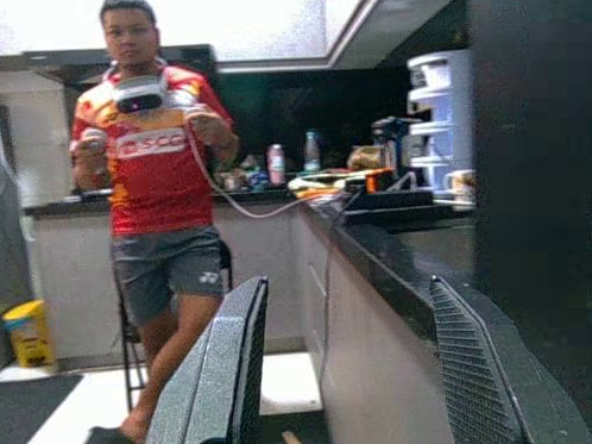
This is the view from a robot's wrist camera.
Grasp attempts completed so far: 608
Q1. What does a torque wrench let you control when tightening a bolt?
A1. How tightly the bolt is turned

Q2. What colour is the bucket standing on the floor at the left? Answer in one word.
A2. Yellow

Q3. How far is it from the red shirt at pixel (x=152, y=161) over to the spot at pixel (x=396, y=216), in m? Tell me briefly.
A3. About 0.73 m apart.

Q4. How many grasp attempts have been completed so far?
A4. 608 grasp attempts have been completed so far.

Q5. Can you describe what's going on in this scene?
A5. A person stands near a dark countertop in what looks like a kitchen, with a headset hanging at chest height and something held in each hand. The counter is cluttered with bottles and other items, and two dark gripper fingers reach in from the bottom of the view.

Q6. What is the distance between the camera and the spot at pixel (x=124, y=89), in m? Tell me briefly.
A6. 1.27 m.

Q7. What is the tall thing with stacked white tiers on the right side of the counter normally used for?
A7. Storing and organizing small items

